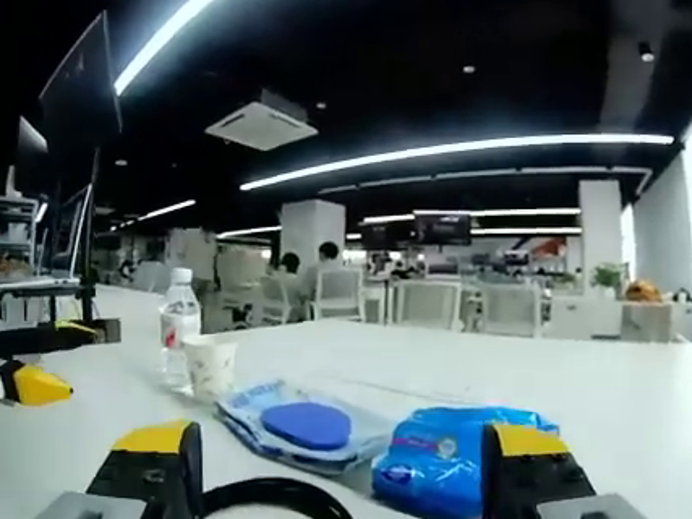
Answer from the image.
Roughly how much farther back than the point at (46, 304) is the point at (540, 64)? 1.24 m
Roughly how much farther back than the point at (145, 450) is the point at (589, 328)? 2.46 m
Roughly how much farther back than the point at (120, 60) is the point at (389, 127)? 1.88 m
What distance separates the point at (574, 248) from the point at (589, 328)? 3.00 m
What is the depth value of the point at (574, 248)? 4.92 m
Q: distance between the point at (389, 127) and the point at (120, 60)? 3.23 m
